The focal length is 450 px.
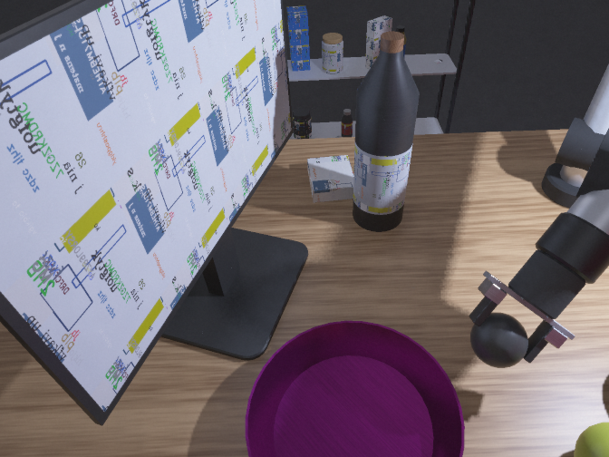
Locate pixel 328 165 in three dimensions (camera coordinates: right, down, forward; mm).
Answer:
(47, -120, 845)

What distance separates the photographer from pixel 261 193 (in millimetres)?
841

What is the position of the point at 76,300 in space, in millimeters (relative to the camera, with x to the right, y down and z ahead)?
(-181, 57, 366)

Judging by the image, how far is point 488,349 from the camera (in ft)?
1.534

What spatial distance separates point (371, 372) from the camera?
0.568 meters

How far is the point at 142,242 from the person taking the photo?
17.05 inches

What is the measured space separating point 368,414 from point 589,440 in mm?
233

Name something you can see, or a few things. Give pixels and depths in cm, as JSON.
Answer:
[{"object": "ball", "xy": [499, 340], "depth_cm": 46.2}, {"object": "box", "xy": [331, 178], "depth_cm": 81.7}, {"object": "monitor", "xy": [114, 182], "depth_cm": 38.1}, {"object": "bottle", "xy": [383, 137], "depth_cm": 62.2}]

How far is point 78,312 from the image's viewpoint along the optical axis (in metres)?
0.371

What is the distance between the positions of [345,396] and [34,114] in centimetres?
43.8

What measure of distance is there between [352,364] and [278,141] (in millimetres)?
362

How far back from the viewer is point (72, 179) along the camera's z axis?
33.8 cm

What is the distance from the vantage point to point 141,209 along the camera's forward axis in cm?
42.2

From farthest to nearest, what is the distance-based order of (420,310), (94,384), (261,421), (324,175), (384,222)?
(324,175) → (384,222) → (420,310) → (261,421) → (94,384)

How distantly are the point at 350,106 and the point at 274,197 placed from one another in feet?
6.311

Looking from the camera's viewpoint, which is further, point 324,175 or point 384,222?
point 324,175

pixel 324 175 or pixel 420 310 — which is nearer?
pixel 420 310

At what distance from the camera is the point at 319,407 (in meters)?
0.540
